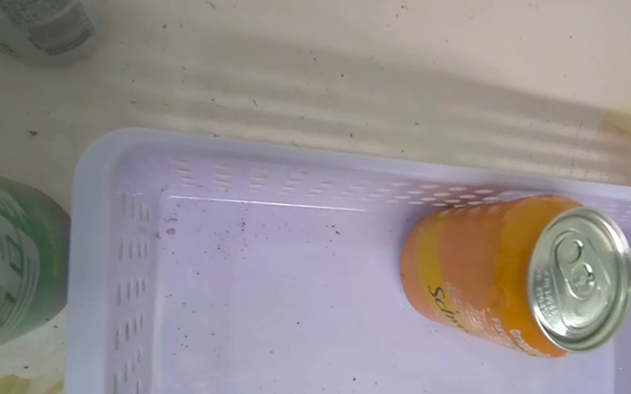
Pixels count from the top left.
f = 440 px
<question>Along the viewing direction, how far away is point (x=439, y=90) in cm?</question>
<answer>Roughly 28.1 centimeters.</answer>
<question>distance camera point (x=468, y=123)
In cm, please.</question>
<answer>Somewhere near 28.3 centimeters.</answer>
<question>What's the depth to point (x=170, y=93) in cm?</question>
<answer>Looks like 24.8 centimeters.</answer>
